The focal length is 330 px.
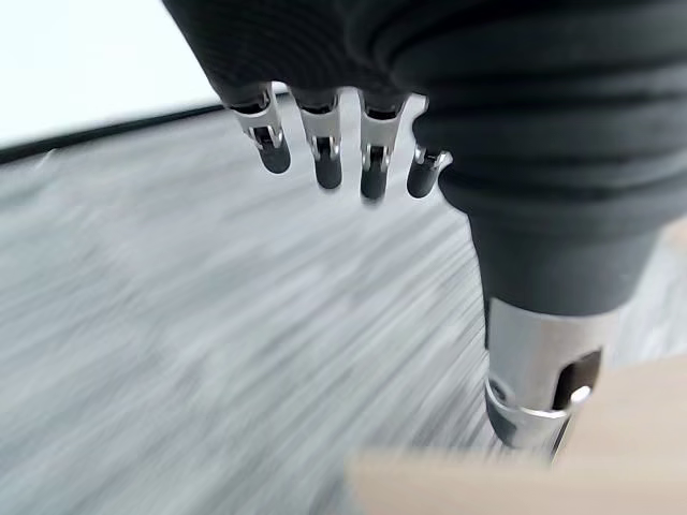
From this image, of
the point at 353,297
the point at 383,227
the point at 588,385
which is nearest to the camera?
the point at 588,385

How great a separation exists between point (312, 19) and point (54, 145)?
897 millimetres

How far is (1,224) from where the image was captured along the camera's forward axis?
22.88 inches

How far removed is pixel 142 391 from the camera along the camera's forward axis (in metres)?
0.552

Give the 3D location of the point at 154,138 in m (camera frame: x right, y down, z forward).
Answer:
(-0.466, -0.322, 0.799)

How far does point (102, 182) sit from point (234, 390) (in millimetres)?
507

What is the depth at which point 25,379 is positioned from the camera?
1.633 feet

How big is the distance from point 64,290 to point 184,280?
0.184 meters

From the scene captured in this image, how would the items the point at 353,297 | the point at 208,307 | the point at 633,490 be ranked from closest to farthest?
the point at 633,490, the point at 208,307, the point at 353,297

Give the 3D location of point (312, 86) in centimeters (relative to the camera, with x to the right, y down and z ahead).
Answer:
(-0.9, -4.6, 8.2)

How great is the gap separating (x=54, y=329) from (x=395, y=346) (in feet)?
2.125

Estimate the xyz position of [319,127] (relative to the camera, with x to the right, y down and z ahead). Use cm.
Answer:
(-1.3, -6.3, 14.4)

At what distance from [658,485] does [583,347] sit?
193 millimetres

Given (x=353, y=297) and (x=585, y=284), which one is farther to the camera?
(x=353, y=297)

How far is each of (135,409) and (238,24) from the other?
62.8 cm

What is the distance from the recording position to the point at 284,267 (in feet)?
2.549

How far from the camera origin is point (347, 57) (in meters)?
0.068

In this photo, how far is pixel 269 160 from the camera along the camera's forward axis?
0.555ft

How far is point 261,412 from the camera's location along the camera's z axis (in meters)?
0.610

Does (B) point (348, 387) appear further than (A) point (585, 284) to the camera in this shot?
Yes

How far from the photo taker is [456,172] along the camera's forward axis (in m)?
0.066

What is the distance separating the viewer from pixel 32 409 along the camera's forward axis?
0.485 m

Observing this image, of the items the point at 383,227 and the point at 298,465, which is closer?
the point at 298,465
